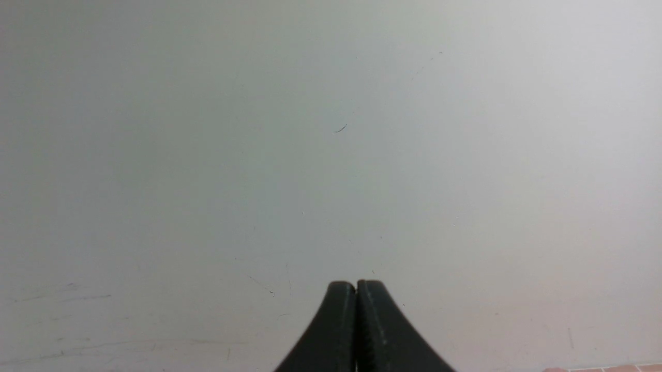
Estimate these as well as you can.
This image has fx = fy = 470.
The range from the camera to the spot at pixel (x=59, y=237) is 86.6 centimetres.
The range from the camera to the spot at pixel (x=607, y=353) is 73.3 centimetres.
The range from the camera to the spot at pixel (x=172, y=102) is 78.1 centimetres.
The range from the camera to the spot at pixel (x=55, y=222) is 86.1 centimetres.
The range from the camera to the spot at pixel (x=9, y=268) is 89.5 centimetres.
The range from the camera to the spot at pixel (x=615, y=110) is 66.5 centimetres.
